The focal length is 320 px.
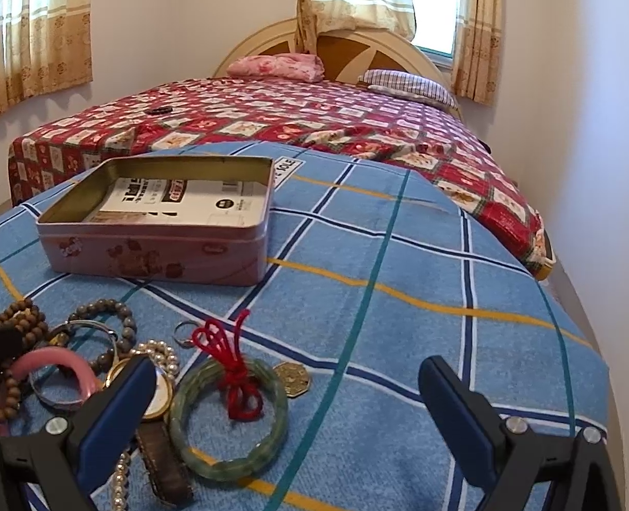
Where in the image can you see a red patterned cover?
(295,118)

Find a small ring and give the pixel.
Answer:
[183, 330]

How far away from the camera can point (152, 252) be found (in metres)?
0.20

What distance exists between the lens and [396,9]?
1.70 meters

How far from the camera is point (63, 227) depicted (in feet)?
0.60

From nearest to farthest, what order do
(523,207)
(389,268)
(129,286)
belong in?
1. (129,286)
2. (389,268)
3. (523,207)

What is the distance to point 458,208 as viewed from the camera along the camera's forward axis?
1.169 feet

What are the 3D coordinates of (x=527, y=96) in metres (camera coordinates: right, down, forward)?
(1.558, -1.147, 1.678)

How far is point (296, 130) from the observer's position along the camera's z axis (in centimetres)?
59.0

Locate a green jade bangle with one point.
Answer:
(228,411)

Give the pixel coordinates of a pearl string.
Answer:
(121, 482)

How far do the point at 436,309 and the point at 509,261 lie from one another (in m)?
0.12

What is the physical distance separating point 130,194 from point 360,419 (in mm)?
324

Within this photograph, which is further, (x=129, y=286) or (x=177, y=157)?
(x=177, y=157)

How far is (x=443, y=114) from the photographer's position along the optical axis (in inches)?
59.15

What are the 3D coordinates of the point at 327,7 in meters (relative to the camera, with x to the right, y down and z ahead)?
(0.143, -1.771, 1.751)

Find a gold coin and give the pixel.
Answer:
[291, 377]

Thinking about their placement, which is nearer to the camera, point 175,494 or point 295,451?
point 175,494

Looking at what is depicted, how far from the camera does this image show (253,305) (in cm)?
20.7

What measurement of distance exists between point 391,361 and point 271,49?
8.337ft

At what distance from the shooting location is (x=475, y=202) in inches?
17.56

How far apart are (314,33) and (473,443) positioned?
8.122 ft
